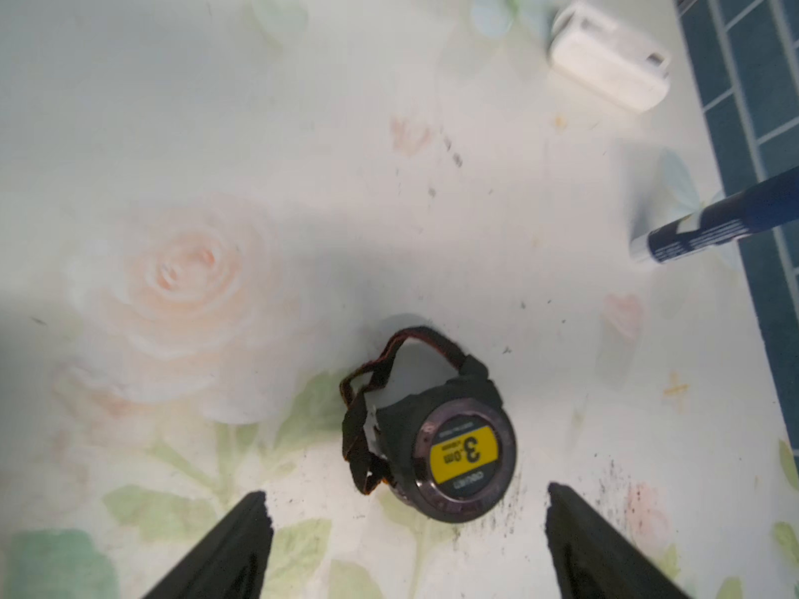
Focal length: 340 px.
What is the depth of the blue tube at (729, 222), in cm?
19.5
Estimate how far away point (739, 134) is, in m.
0.354
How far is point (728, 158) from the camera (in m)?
0.364
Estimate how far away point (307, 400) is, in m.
0.173
